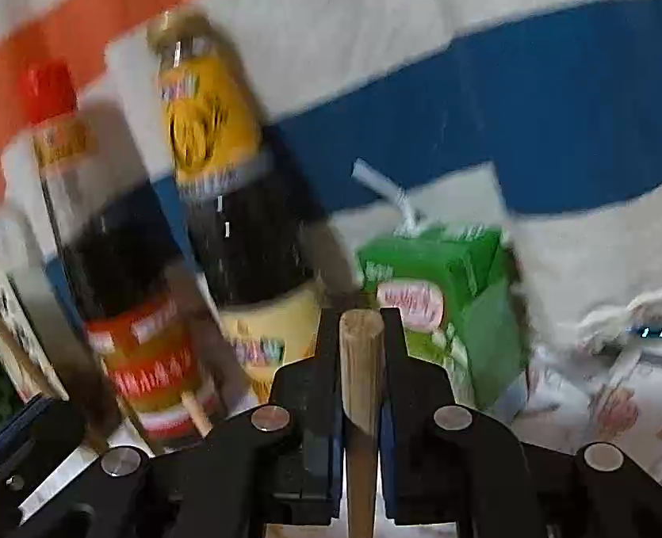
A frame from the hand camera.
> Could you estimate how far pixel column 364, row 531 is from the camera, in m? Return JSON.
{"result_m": 0.119}
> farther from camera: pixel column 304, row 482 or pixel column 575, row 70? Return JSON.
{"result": "pixel column 575, row 70"}
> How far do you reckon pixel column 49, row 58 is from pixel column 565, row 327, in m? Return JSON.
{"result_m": 0.337}
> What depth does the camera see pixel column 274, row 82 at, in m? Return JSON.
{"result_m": 0.237}
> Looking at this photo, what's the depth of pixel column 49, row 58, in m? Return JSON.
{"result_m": 0.267}
